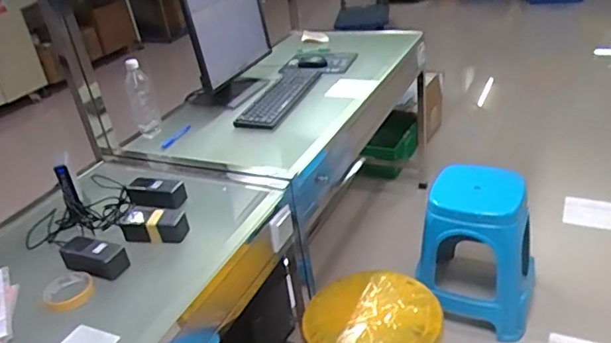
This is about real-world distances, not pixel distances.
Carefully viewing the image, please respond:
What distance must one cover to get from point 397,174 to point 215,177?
1427mm

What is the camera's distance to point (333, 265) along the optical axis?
6.570 ft

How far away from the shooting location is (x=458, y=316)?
1578 mm

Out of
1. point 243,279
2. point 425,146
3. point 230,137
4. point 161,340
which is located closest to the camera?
point 161,340

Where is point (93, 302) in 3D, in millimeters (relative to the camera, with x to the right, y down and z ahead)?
(-378, 233, 944)

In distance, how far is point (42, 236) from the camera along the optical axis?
1112 mm

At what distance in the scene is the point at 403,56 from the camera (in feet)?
6.068

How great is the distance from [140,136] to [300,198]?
1.683ft

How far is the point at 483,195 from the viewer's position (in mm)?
1555

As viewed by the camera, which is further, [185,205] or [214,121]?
[214,121]

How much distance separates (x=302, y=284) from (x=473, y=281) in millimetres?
710

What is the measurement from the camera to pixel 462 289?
1924mm

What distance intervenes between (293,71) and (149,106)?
0.508m

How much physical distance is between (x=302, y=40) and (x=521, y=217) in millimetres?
1050

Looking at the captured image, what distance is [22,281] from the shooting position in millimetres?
987

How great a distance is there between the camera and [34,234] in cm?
110.9

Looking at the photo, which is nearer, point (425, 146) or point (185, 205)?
point (185, 205)

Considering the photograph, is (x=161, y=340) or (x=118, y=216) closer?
(x=161, y=340)

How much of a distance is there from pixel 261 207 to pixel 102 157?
50.4 centimetres

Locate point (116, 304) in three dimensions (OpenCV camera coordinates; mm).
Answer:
(-342, 241, 960)

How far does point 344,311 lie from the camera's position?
3.918ft

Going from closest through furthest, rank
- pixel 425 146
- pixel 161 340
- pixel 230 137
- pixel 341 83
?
pixel 161 340
pixel 230 137
pixel 341 83
pixel 425 146

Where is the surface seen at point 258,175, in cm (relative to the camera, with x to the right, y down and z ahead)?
(-11.7, 1.1, 130.8)
